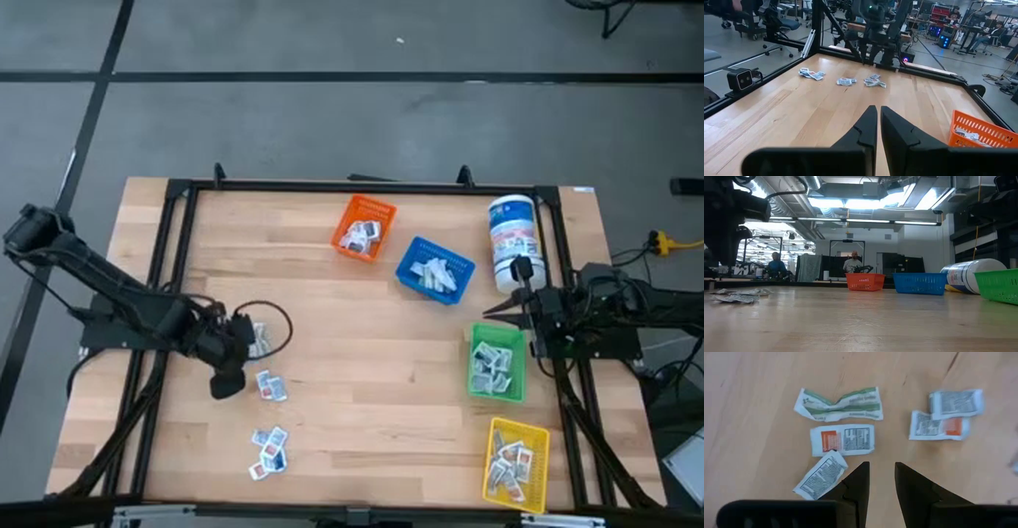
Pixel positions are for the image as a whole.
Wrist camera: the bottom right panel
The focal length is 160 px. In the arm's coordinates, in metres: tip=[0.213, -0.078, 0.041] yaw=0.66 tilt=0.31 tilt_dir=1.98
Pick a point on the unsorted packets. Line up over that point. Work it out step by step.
Unsorted packets: at (842, 440)
Spot straight below the gripper: (869, 459)
Offset right in the picture ≈ -0.025 m
Offset up in the picture ≈ 0.020 m
Picture right, in the arm's axes = (cos(yaw), sin(yaw)) = (cos(0.66), sin(0.66)) = (0.790, 0.613)
Picture up, in the arm's axes = (-sin(yaw), cos(yaw)) = (-0.613, 0.790)
Move = offset right × picture right + offset up × picture up = -0.025 × (0.790, 0.613) + 0.020 × (-0.613, 0.790) = (-0.032, 0.000) m
Goal = tip + move = (0.213, -0.078) + (-0.032, 0.000) = (0.181, -0.078) m
Distance to move = √((-0.032)² + 0.000²) = 0.032 m
Lined up before moving (within 0.02 m)? 0.032 ≥ 0.02, so no
